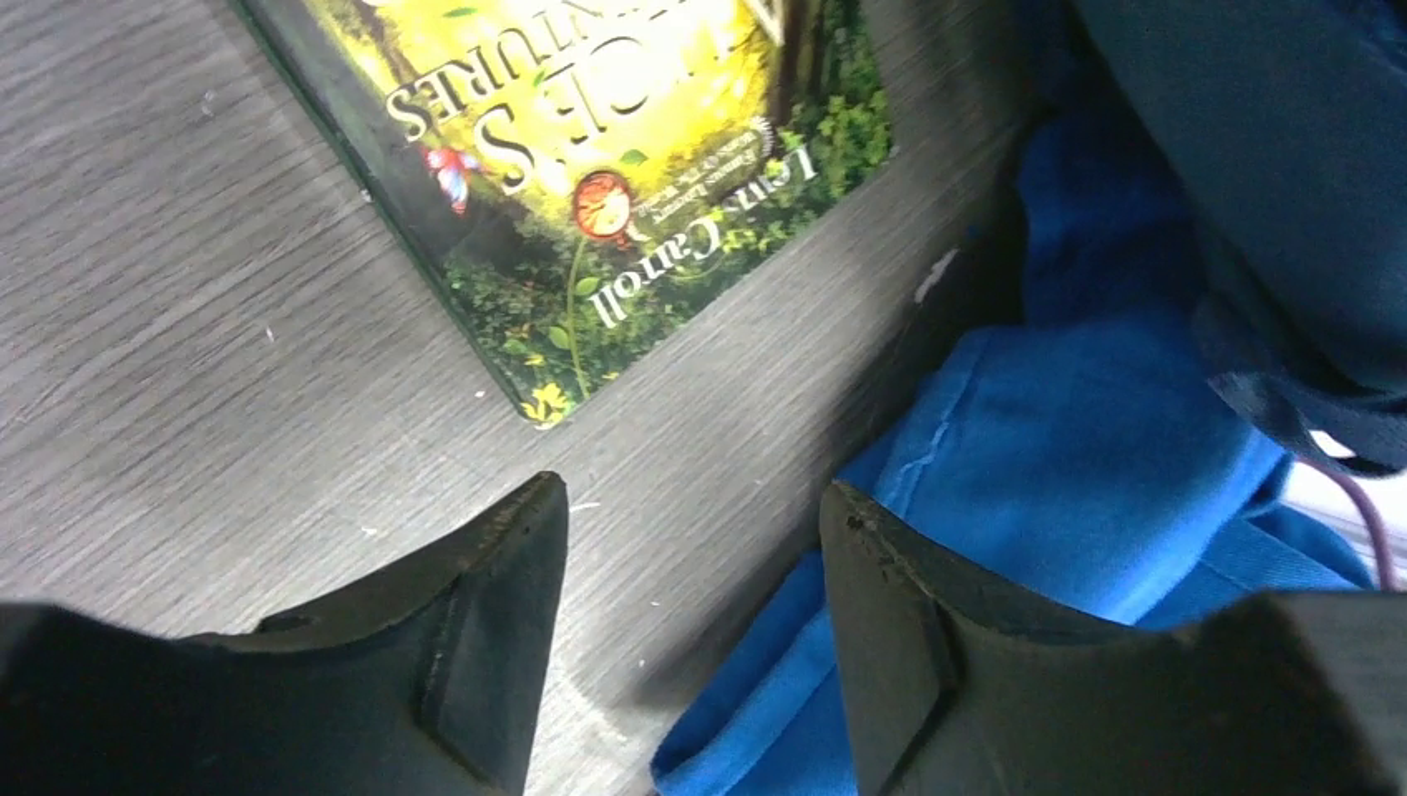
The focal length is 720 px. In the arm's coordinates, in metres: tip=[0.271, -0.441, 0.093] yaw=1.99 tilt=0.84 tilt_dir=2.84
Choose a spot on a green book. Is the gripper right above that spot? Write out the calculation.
Green book: at (598, 148)
Spot straight below the gripper: (570, 423)
Offset right in the image ≈ 0.009 m
Offset up in the image ≈ 0.070 m
Image right, in the arm's axes = (cos(yaw), sin(yaw)) = (cos(1.99), sin(1.99)) = (-0.407, 0.913)
Image up, in the arm's axes = (-sin(yaw), cos(yaw)) = (-0.913, -0.407)
Move = offset right * image right + offset up * image up = 0.009 * (-0.407, 0.913) + 0.070 * (-0.913, -0.407) = (-0.068, -0.020) m
Target = tip + move = (0.271, -0.441) + (-0.068, -0.020) = (0.203, -0.461) m
Length of the move = sqrt((-0.068)^2 + (-0.020)^2) = 0.071 m
Lined up (within 0.02 m)? 0.071 >= 0.02, so no
